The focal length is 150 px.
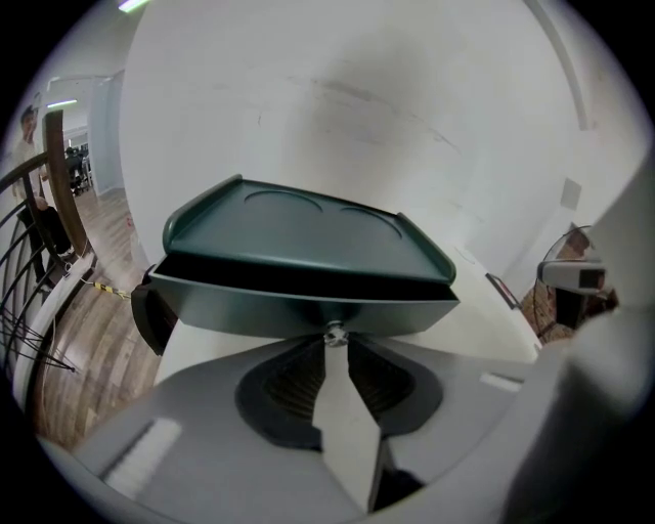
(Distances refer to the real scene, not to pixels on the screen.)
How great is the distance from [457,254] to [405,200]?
275 mm

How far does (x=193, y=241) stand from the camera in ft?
0.253

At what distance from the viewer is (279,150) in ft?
1.025

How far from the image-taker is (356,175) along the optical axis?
36.8 cm

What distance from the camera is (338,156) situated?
1.098ft

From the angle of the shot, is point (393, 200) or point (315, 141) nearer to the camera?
point (315, 141)

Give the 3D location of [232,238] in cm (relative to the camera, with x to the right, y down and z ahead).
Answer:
(-6.3, -1.4, 9.0)

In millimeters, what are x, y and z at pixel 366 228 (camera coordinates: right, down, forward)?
(40, -35, 162)

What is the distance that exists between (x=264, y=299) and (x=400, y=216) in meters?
0.214

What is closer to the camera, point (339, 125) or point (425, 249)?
point (425, 249)

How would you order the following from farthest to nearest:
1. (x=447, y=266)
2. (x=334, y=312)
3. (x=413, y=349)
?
(x=447, y=266) > (x=334, y=312) > (x=413, y=349)

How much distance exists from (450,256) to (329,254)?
1.565 feet

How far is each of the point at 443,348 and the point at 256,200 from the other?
0.914 ft

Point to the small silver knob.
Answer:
(335, 333)

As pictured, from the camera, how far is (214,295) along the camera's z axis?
85 millimetres

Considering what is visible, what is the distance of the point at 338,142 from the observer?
1.032 feet

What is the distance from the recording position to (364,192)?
39.9 centimetres

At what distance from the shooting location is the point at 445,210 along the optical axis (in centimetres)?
44.9
